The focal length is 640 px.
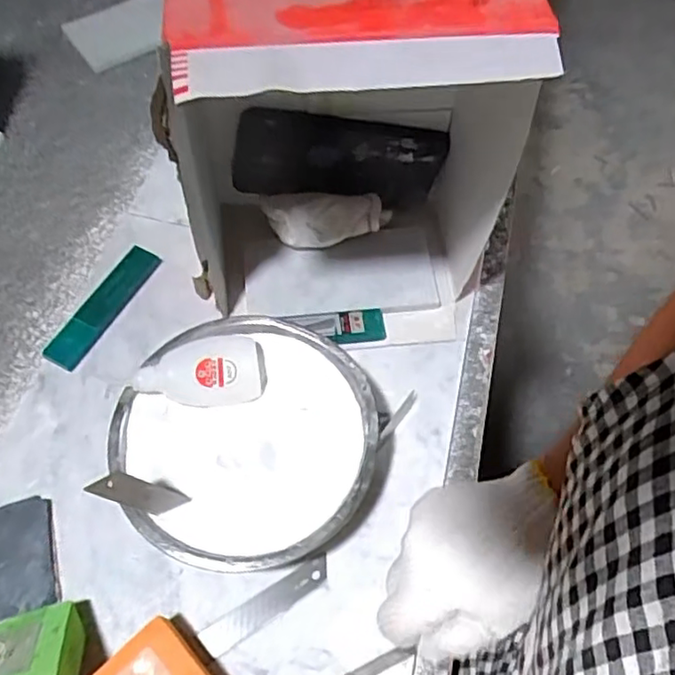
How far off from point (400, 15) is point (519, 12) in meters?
0.058

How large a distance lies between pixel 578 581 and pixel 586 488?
1.45 inches

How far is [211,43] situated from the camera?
0.292m

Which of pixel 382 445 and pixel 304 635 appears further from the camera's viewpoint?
pixel 382 445

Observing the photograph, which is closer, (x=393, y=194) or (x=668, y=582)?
(x=668, y=582)

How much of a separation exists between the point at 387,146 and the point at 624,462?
13.04 inches

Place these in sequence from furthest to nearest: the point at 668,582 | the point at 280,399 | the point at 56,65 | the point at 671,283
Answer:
the point at 671,283, the point at 56,65, the point at 280,399, the point at 668,582

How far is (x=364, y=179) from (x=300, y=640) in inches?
13.32

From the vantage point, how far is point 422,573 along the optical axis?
1.087 ft

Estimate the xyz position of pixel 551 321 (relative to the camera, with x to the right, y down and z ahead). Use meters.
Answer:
(0.483, -0.035, 1.442)

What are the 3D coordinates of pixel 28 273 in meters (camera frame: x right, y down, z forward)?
(-0.260, -0.054, 0.536)

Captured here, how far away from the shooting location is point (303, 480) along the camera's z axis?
1.317 ft

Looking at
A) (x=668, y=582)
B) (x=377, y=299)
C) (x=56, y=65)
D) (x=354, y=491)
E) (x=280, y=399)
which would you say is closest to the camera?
(x=668, y=582)

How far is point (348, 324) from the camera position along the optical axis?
0.487m

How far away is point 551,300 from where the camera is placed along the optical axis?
146.4cm

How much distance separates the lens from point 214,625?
39.7 centimetres

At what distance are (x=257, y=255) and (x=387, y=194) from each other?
11.9 centimetres

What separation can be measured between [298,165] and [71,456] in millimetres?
270

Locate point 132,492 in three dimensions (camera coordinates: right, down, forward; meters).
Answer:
(-0.117, 0.088, 0.364)

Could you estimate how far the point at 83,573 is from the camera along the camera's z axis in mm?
409

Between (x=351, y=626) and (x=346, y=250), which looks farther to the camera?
(x=346, y=250)

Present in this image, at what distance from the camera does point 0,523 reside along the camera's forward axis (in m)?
0.416

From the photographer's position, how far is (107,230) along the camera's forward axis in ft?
1.830
